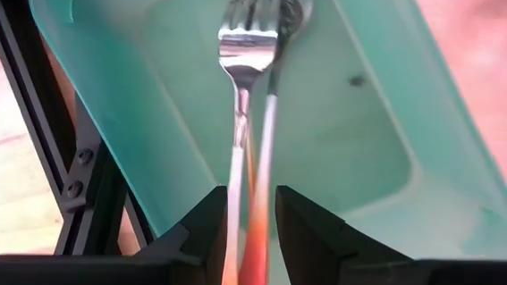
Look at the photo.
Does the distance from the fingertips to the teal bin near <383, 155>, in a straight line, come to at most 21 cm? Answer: yes
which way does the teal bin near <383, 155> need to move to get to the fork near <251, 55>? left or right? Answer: left
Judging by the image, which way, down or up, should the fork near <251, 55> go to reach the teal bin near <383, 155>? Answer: down
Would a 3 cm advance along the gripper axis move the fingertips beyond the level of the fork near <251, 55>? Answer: no
